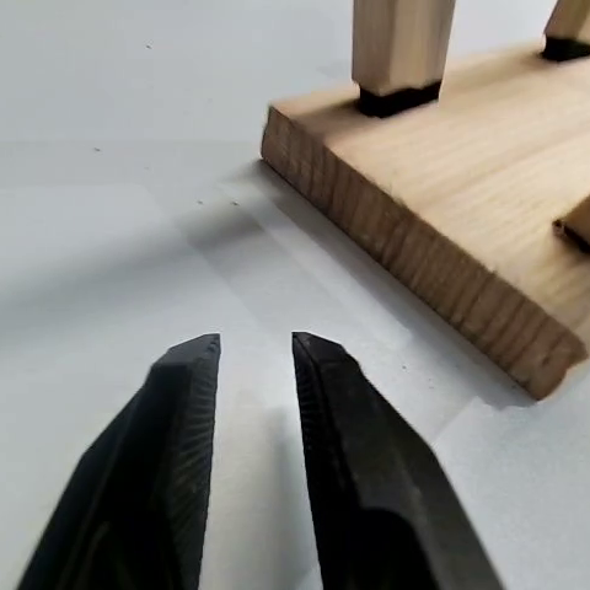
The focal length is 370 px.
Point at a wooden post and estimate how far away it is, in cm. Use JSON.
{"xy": [400, 36], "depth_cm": 13.1}
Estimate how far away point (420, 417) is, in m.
0.10
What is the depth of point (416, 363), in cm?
11.4
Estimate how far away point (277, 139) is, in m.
0.16
